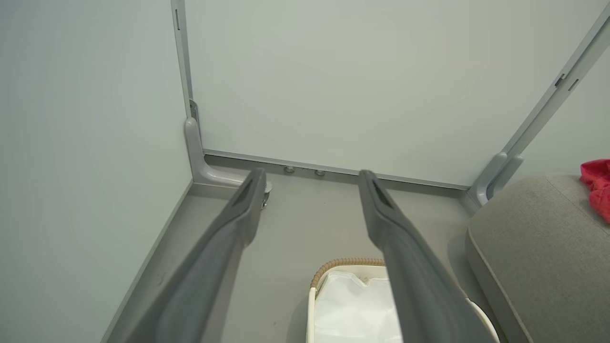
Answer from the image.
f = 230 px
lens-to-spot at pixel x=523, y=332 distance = 418 millimetres
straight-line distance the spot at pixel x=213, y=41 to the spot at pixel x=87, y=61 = 340 millimetres
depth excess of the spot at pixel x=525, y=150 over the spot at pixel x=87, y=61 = 488 millimetres
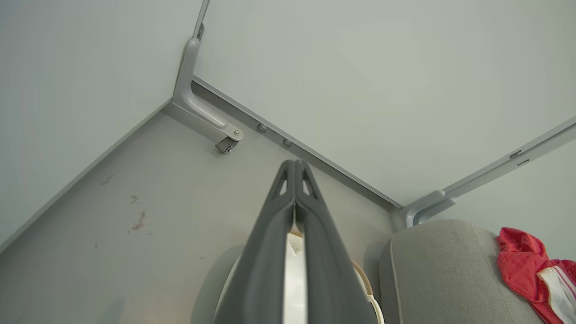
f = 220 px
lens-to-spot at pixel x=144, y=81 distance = 397 millimetres
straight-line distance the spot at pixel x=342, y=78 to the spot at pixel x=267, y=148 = 341 millimetres
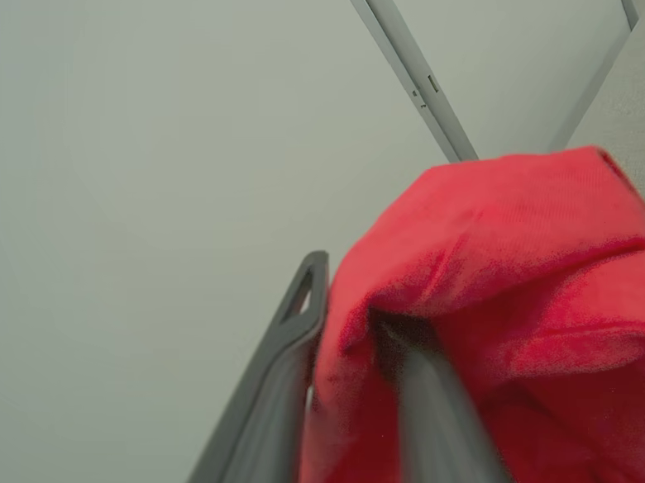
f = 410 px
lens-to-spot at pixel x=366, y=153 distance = 681 millimetres
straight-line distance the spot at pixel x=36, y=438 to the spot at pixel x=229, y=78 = 488 millimetres
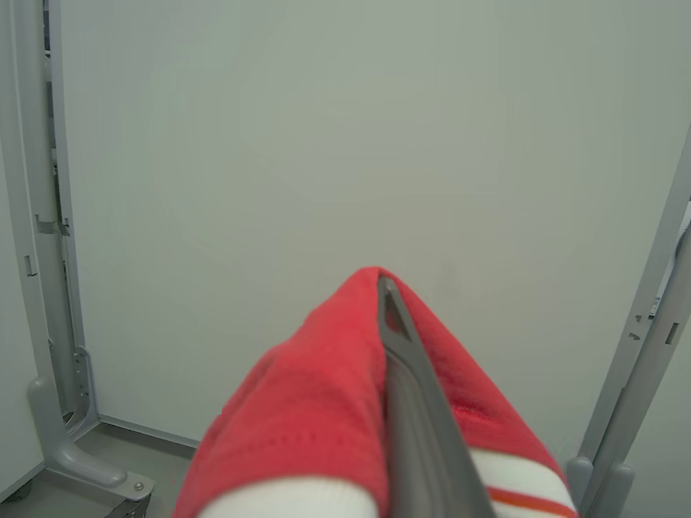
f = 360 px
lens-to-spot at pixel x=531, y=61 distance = 450 millimetres
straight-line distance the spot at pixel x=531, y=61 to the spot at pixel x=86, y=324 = 910 millimetres
